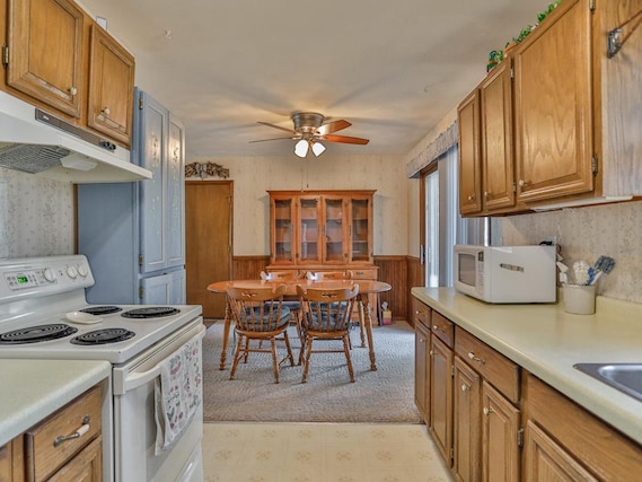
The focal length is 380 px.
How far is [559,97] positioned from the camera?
1.38 metres

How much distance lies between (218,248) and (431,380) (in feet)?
12.5

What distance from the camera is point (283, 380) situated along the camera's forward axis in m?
3.05

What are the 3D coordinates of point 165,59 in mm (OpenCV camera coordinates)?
(-969, -1130, 2372)

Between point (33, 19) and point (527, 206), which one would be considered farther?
point (527, 206)

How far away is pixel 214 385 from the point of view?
2967mm

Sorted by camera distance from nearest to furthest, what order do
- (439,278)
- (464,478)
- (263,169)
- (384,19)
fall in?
(464,478) < (384,19) < (439,278) < (263,169)

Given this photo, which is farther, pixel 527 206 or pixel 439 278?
pixel 439 278

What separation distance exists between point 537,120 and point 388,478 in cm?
179

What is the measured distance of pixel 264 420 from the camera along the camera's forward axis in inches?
97.2

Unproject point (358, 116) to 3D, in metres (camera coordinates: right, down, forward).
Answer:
(0.34, -1.15, 3.54)

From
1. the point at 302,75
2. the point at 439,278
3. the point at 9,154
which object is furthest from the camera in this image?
the point at 439,278

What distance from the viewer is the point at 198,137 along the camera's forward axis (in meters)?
4.27

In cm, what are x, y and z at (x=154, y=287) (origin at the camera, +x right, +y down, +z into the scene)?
(-90, 25, 205)

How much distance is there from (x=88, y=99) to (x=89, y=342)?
94 cm

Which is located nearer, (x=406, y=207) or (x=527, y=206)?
(x=527, y=206)

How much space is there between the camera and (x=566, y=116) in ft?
4.39

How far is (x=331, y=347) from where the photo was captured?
397 cm

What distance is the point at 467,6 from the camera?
185cm

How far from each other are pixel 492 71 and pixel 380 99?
1330 millimetres

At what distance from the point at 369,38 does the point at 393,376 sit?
2.49m

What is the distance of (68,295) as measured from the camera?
1757mm

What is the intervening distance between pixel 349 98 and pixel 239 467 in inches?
104
